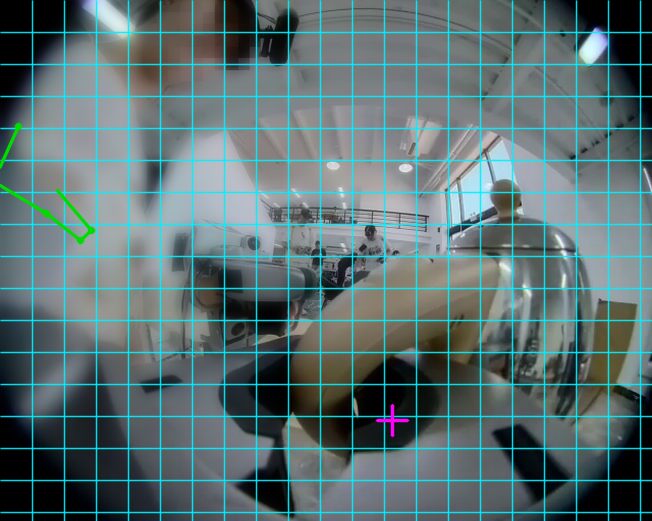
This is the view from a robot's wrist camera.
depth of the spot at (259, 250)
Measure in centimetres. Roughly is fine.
Depth: 21 centimetres.
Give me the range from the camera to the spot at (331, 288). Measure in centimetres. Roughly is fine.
About 208 centimetres.
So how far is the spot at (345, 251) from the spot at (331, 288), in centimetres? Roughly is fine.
About 567 centimetres apart.
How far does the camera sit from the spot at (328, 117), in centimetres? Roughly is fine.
That's 449 centimetres.
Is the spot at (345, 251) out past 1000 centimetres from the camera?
no
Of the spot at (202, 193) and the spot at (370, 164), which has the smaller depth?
Looks like the spot at (202, 193).
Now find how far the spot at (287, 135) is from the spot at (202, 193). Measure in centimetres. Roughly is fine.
Approximately 521 centimetres.
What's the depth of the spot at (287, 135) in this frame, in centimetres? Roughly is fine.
Roughly 536 centimetres from the viewpoint.
